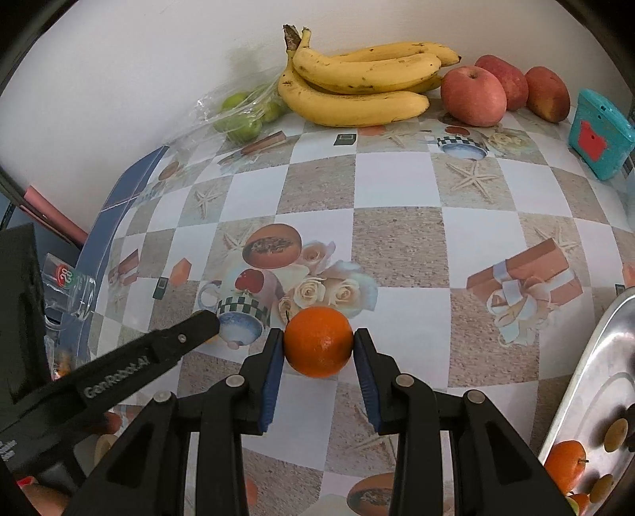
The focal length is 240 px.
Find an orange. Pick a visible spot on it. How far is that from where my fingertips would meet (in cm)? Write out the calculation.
Where the fingertips would meet: pixel (318, 340), depth ≈ 12.9 cm
Orange: pixel (318, 342), depth ≈ 10.9 cm
Forward = object depth − fingertip depth = 10.9 − 12.9 = -2.0 cm
Right of the fingertips ≈ 0.0 cm
Down from the fingertips ≈ -0.4 cm
Total distance = √(forward² + right² + down²) = √((-2.0)² + 0.0² + (-0.4)²) = 2.0 cm
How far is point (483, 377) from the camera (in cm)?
11.0
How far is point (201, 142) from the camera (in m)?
0.335
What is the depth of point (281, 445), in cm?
12.9
